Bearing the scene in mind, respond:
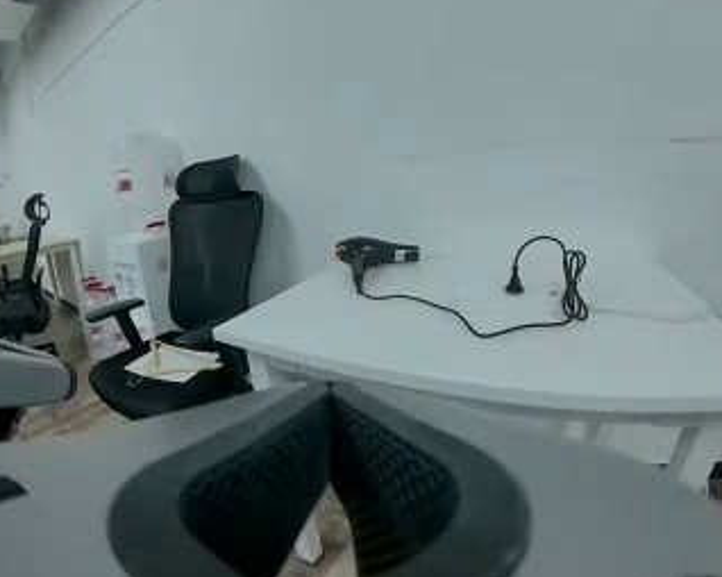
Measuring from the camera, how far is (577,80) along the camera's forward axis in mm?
701

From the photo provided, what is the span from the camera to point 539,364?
459mm

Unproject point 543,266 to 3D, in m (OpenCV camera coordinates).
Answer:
(0.468, -0.043, 0.831)

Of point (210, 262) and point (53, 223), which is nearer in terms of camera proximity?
point (210, 262)

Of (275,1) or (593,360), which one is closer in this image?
(593,360)

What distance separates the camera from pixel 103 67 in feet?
5.176

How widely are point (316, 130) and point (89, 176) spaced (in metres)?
2.033

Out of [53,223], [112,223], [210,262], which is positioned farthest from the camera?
[53,223]

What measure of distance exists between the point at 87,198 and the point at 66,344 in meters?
1.164

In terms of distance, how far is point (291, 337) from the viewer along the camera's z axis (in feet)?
2.031

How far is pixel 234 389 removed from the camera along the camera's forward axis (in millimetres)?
1140

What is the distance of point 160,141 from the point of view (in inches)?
54.29

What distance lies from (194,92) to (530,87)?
136.8 centimetres

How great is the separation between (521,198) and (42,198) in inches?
104.47

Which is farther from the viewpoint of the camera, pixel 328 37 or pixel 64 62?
pixel 64 62

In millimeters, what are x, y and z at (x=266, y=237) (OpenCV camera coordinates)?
(-374, -197, 1317)

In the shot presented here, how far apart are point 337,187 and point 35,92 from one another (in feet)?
12.709

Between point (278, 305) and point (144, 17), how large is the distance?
1.858m

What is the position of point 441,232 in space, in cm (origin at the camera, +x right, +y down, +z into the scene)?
(24.1, -16.1, 100.0)

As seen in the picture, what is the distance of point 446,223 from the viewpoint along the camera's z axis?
3.234ft

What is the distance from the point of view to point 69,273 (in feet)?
8.713

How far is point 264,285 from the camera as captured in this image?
1403 mm

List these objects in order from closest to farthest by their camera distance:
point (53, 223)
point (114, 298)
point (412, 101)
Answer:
1. point (412, 101)
2. point (114, 298)
3. point (53, 223)
